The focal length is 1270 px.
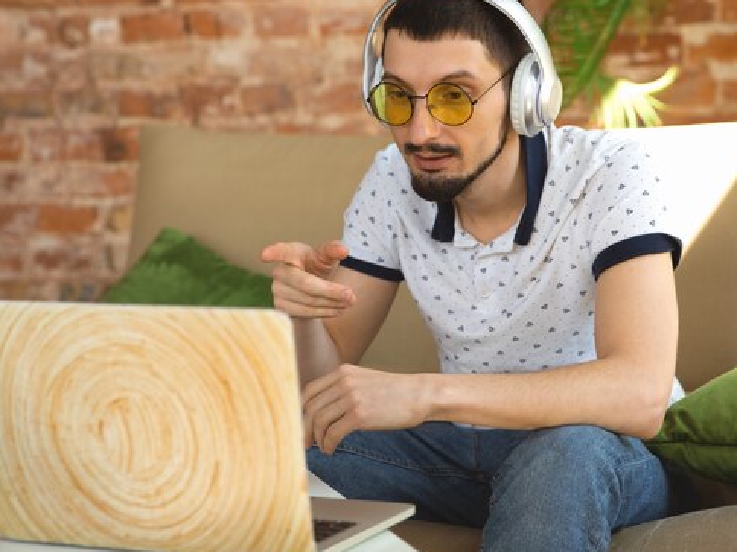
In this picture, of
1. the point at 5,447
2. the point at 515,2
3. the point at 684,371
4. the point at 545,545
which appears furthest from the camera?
the point at 684,371

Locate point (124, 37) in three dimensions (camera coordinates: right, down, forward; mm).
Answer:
(-626, -613, 3280)

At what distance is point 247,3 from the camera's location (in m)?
3.23

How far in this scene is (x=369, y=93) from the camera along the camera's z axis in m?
1.85

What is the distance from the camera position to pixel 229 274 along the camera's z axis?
249 centimetres

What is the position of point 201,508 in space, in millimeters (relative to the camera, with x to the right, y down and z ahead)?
(-140, 196, 1074)

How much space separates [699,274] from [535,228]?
0.47 meters

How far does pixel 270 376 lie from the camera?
1.00 meters

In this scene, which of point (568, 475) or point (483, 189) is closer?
point (568, 475)

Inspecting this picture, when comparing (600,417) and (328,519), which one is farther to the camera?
(600,417)

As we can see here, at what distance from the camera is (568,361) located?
6.07ft

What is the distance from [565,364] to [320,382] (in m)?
0.50

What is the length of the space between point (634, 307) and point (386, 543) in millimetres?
614

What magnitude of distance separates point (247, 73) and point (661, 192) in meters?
1.71

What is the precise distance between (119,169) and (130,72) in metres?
0.25

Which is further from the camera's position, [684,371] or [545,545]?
[684,371]

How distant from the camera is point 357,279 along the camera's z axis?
6.66 feet

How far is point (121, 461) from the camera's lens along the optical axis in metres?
1.09

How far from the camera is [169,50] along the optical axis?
128 inches

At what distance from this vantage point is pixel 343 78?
321 centimetres

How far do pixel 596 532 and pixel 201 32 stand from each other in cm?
210

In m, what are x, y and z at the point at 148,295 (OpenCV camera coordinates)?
(-0.43, 0.04, 2.50)

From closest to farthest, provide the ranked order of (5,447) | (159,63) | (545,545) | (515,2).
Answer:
1. (5,447)
2. (545,545)
3. (515,2)
4. (159,63)
